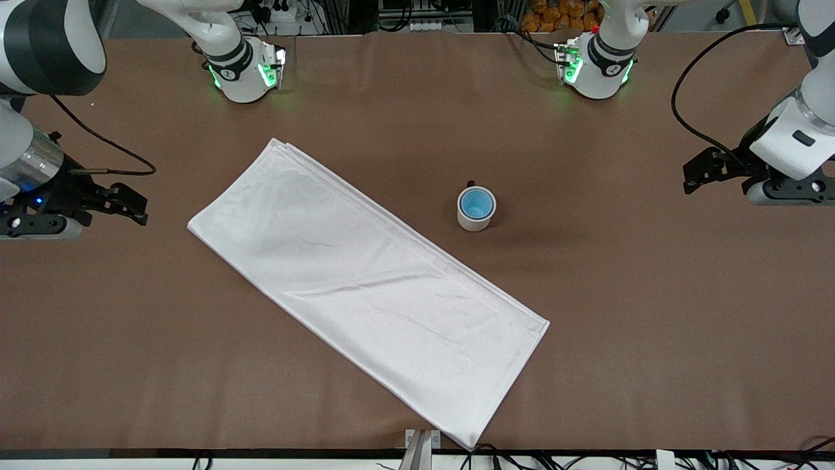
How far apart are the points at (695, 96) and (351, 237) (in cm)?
107.7
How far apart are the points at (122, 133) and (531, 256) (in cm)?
121.9
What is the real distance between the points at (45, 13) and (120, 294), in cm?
81.9
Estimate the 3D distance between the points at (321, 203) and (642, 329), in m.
0.863
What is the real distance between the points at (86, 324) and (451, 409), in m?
0.916
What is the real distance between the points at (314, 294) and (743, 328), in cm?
103.7
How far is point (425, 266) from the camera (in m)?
1.079
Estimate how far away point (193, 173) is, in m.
1.199
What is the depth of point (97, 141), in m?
1.243
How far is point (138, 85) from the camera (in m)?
1.307
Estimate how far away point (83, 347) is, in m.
1.043
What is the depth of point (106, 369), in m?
1.023
